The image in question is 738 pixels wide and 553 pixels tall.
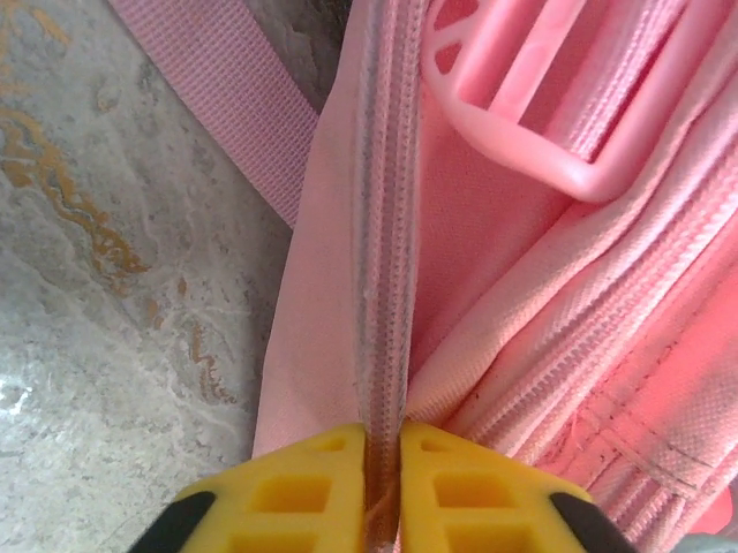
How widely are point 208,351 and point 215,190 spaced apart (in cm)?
4.6

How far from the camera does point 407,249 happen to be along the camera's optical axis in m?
0.08

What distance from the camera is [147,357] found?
0.378 ft

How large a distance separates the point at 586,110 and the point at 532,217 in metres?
0.02

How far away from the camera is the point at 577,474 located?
10.8 centimetres

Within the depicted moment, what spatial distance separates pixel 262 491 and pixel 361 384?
27 mm

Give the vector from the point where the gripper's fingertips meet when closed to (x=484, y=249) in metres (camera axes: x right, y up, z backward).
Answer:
(0.023, 0.040, -0.003)

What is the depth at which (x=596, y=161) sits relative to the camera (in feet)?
0.26

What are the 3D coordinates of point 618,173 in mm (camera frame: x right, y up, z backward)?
(45, 18, -79)

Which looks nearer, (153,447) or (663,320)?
(663,320)

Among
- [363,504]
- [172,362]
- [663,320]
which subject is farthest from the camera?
[172,362]

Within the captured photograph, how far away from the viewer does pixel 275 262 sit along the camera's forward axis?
0.13 m

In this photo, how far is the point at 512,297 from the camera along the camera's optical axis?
8.6 centimetres

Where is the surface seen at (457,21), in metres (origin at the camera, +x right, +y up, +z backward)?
(0.015, 0.043, -0.076)

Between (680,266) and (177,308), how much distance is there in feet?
0.37

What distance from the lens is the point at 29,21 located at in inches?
3.03

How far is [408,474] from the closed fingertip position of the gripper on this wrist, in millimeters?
26

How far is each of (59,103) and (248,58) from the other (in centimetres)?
4.1

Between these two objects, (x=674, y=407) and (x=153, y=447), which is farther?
(x=153, y=447)

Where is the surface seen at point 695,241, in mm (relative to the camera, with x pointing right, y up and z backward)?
(59, 6, -80)

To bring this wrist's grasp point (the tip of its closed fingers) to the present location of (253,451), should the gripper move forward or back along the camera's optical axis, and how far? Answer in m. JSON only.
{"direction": "forward", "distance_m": 0.049}

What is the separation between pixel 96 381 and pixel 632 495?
12.9cm

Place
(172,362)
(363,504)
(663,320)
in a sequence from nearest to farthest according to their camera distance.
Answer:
1. (363,504)
2. (663,320)
3. (172,362)

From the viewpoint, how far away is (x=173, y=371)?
0.12m

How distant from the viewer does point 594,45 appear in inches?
3.04

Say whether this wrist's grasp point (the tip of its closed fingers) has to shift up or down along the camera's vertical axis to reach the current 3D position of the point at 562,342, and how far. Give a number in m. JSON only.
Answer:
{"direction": "up", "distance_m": 0.022}
